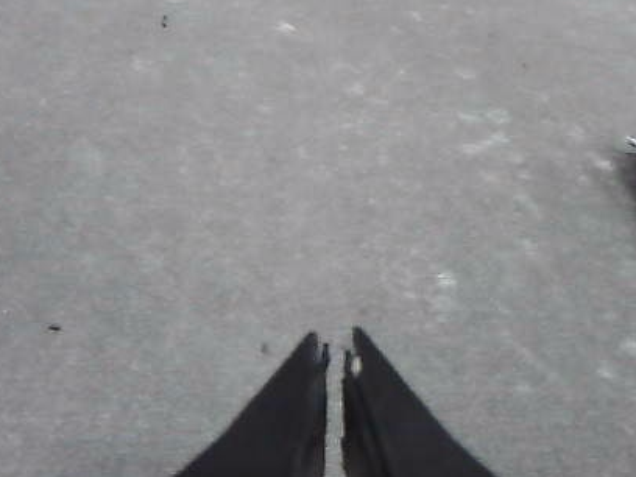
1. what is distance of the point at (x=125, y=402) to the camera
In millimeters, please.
238 mm.
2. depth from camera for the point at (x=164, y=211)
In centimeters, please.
31.1 cm.
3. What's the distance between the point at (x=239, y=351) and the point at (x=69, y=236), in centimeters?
9.0 cm.
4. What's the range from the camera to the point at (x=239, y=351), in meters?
0.260 m.
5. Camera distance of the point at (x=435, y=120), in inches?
15.8 in.
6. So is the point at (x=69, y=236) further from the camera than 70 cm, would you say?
No.
